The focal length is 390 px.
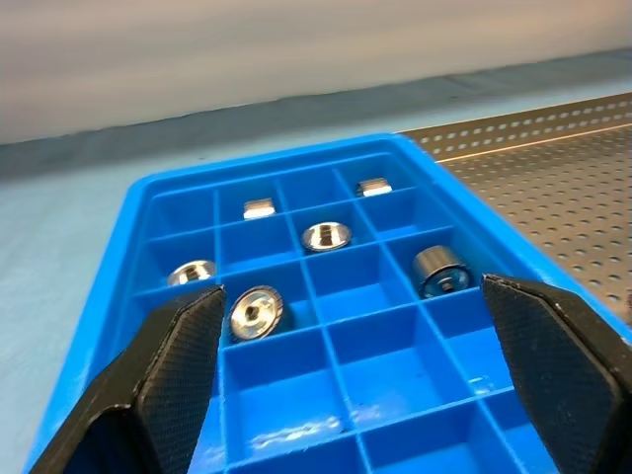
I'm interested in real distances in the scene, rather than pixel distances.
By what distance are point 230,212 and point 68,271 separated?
6.55 inches

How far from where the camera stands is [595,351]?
0.064 meters

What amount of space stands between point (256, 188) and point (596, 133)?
43.4cm

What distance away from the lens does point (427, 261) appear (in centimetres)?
24.4

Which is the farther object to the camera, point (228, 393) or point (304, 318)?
point (304, 318)

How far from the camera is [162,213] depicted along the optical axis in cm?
30.3

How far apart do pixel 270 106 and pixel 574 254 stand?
1.606 feet

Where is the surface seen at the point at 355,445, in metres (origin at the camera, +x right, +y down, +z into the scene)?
(0.015, 0.082, 0.154)

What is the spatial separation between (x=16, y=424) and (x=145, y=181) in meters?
0.179

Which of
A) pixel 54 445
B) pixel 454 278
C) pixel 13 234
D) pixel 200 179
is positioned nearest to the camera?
pixel 54 445

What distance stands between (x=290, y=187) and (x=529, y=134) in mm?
327

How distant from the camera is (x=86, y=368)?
0.160 metres

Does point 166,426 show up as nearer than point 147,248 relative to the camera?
Yes

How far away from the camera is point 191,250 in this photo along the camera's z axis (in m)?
0.267

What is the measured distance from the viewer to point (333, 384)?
204 millimetres

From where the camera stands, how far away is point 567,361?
0.226 ft

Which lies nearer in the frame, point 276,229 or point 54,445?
point 54,445

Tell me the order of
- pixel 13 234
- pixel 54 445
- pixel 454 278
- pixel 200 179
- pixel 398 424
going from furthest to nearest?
pixel 13 234 > pixel 200 179 > pixel 454 278 > pixel 398 424 > pixel 54 445

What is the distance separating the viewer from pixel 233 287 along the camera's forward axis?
9.28 inches

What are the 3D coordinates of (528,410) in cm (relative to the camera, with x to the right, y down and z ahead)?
(4.6, 3.7, 8.4)

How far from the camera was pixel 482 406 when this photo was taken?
16.0 centimetres

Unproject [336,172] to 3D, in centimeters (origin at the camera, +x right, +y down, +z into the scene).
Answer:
(1.4, -5.5, 31.9)

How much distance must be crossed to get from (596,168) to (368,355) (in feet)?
1.152
